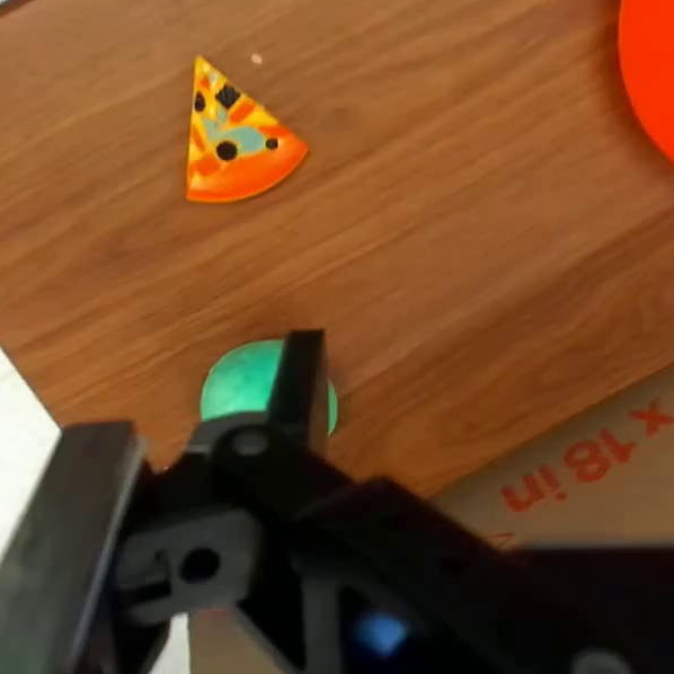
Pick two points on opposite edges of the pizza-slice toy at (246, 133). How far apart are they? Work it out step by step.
Real size ≈ 5.0 cm
Edges: (190, 129), (295, 137)
Size in the image = sqrt((295 - 190)^2 + (137 - 129)^2) = 105 px
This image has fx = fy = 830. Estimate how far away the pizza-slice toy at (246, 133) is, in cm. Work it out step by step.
Depth = focal length * real size / size in the image = 830 * 5.0 / 105 = 39.5 cm
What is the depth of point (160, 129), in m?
0.41
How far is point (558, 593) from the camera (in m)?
0.08
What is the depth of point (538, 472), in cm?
47.9
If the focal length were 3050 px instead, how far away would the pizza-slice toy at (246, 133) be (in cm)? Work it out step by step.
Depth = focal length * real size / size in the image = 3050 * 5.0 / 105 = 145.2 cm
